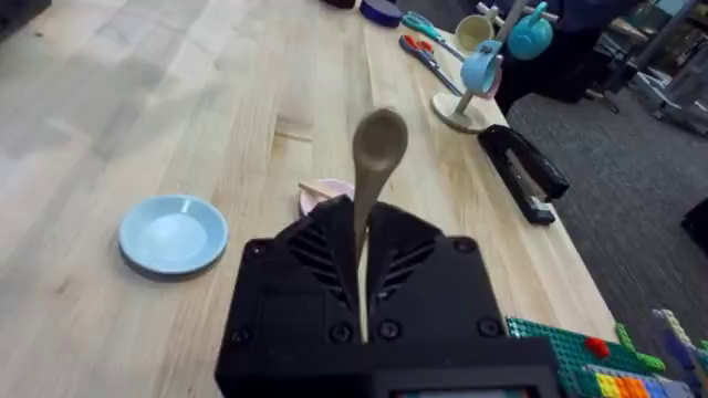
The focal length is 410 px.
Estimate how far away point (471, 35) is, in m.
0.618
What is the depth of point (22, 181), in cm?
31.5
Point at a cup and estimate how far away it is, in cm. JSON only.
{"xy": [529, 39], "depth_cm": 58.3}
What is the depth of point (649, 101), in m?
4.337
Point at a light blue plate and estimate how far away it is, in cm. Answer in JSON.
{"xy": [173, 233], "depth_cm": 32.6}
